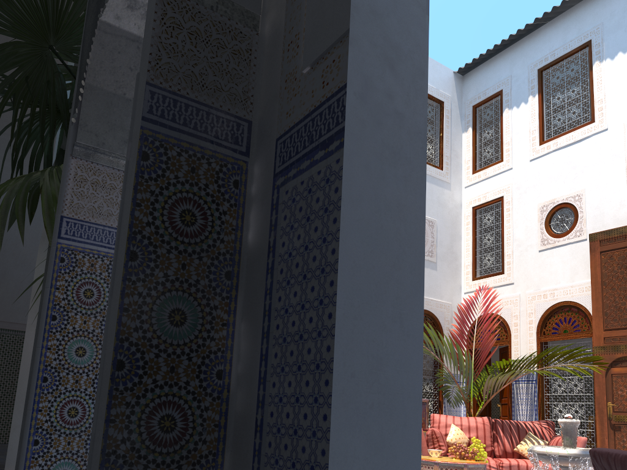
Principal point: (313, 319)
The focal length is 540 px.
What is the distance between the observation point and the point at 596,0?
19.0ft

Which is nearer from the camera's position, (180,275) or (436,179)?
(180,275)

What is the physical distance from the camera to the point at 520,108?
6420 millimetres

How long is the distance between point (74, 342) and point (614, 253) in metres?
4.94

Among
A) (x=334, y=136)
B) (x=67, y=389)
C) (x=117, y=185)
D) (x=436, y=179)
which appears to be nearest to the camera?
(x=334, y=136)

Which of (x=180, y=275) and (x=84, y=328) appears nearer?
(x=180, y=275)

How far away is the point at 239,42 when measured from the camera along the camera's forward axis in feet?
4.42

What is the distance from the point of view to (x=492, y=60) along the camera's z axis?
691 cm

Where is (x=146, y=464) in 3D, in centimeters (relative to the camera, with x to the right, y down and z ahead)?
(-34, 30, 110)

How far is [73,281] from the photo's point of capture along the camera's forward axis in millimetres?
2076

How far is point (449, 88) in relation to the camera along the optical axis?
7124mm

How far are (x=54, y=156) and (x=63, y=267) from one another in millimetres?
2523

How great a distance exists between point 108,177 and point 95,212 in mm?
163

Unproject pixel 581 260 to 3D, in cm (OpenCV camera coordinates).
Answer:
(275, -61, 550)

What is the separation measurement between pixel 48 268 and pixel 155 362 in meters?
1.17

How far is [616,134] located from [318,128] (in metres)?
5.48

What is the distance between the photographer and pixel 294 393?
3.24ft

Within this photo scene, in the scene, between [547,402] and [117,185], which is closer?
[117,185]

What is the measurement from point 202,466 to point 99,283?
123 centimetres

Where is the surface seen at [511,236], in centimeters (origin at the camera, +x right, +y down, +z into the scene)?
(231, -97, 625)

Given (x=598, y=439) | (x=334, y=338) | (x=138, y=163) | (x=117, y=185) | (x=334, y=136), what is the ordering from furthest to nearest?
(x=598, y=439) → (x=117, y=185) → (x=138, y=163) → (x=334, y=136) → (x=334, y=338)

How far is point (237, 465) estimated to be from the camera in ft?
3.82

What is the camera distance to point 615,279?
16.7ft
